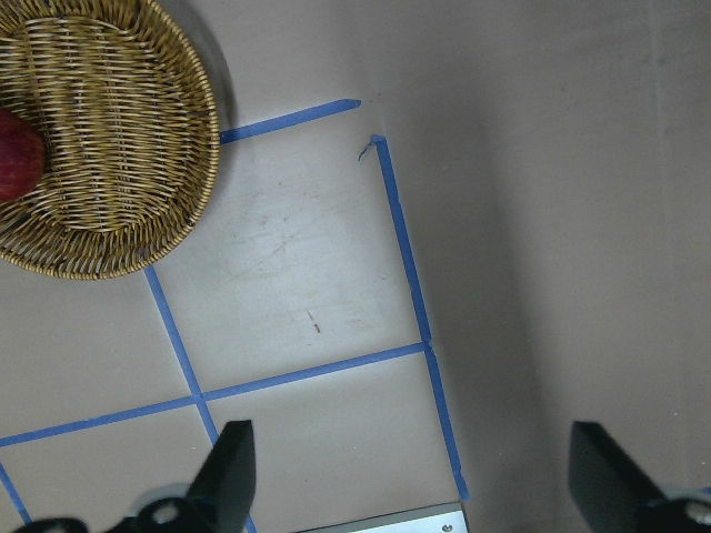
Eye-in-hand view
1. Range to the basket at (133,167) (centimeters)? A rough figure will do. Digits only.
44
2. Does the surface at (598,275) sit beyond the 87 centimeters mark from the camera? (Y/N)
N
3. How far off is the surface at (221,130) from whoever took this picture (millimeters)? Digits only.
442
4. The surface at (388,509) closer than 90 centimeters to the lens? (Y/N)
Y
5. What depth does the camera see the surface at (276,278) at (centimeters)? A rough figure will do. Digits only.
48
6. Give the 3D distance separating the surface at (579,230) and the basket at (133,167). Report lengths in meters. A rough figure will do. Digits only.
0.40
